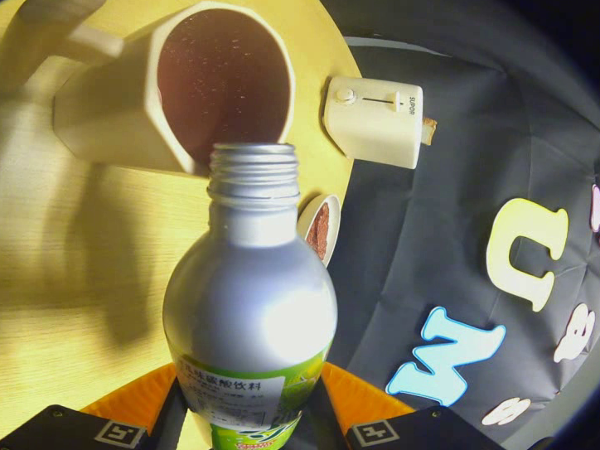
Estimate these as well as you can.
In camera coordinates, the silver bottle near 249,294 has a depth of three inches.
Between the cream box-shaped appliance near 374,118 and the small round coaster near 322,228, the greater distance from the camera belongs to the small round coaster.
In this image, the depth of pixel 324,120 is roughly seventeen inches.
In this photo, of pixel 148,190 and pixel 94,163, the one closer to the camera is pixel 94,163.
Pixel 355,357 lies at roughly twenty-eight inches from the camera.
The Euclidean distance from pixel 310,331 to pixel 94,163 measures eight inches.
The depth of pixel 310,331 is three inches.
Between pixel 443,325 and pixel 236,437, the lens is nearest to pixel 236,437.
